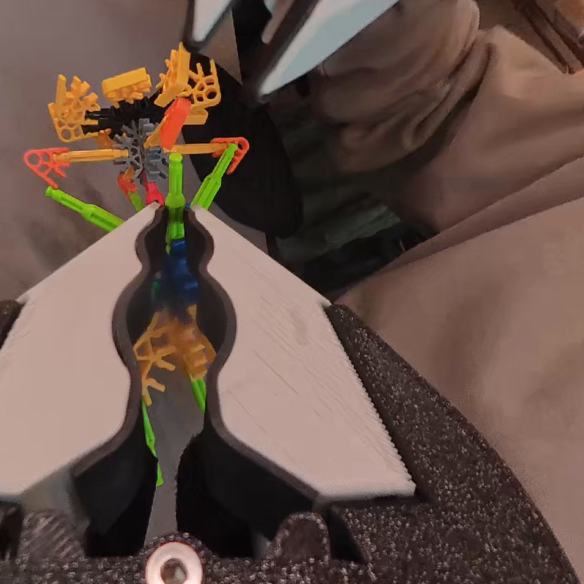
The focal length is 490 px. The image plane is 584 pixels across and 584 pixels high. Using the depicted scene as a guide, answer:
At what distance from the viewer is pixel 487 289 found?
0.320 m

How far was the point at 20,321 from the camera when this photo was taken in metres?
0.083

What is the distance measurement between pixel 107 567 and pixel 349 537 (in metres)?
0.029

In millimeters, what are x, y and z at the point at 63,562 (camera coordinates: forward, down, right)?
(54, 31, -26)

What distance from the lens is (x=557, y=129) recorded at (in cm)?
37.9

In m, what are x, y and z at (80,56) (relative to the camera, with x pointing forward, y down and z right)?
(0.217, -0.116, -0.104)

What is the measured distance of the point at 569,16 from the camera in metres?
5.367

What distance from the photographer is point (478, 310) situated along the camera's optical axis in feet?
1.025

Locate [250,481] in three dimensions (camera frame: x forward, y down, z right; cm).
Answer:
(7.2, 2.7, -0.7)

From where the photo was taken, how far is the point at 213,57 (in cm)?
39.3

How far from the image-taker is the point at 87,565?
0.051 meters

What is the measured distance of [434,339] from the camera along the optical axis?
311 millimetres

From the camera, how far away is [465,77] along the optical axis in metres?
0.376
